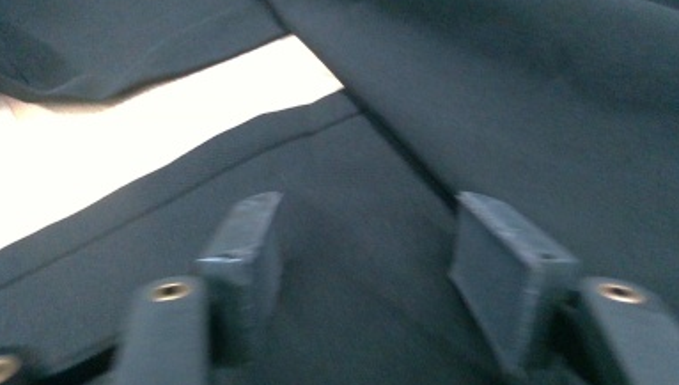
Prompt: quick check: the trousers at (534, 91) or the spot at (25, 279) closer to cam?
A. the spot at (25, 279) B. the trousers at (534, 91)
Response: A

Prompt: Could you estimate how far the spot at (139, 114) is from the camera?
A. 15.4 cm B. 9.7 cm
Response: A

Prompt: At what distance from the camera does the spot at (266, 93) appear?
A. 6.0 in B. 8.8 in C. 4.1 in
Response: A

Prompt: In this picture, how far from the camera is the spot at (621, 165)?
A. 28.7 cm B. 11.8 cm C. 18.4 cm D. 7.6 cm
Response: B

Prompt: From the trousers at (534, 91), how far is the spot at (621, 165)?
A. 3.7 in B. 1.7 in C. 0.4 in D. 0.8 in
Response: B

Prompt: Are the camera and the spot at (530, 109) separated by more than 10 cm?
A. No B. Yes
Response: B

